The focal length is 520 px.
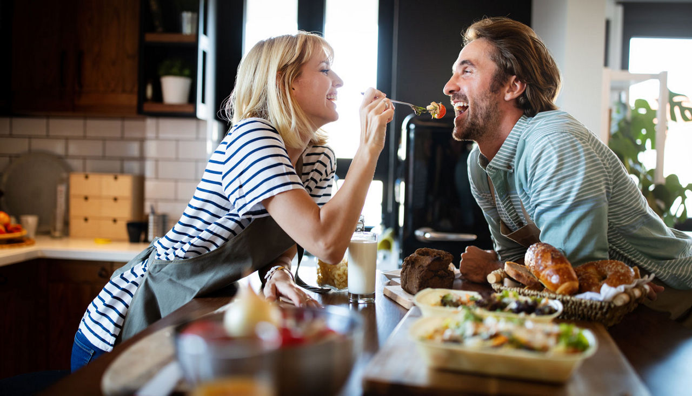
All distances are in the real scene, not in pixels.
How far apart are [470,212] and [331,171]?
129 centimetres

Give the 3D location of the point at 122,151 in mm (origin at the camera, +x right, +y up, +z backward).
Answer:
(-1416, 293, -3309)

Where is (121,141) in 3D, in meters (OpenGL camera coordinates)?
(-1.42, 0.36, -3.30)

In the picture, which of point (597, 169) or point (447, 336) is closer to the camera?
point (447, 336)

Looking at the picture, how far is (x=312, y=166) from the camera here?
1.63 meters

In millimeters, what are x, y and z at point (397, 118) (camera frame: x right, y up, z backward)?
(324, 505, -3303)

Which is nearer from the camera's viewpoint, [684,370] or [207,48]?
[684,370]

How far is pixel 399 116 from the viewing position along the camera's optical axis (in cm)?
330

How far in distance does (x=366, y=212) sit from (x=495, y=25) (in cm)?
175

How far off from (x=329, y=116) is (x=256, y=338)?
1.08m

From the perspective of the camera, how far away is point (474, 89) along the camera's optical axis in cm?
183

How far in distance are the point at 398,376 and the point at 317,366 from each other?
17 cm

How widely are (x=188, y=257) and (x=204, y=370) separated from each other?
89 cm

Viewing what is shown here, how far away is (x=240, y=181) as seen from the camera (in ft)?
4.09

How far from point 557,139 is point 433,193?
1384 mm

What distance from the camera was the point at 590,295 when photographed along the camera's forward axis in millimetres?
1041

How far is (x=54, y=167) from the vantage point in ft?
10.7

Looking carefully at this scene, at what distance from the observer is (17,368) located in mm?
2646

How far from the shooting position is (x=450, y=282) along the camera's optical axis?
4.31 ft

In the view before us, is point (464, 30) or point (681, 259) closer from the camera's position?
point (681, 259)

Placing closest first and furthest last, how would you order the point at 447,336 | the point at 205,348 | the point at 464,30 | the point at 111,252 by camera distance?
the point at 205,348
the point at 447,336
the point at 111,252
the point at 464,30

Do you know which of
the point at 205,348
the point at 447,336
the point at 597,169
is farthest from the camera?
the point at 597,169

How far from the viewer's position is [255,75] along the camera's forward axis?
1499mm
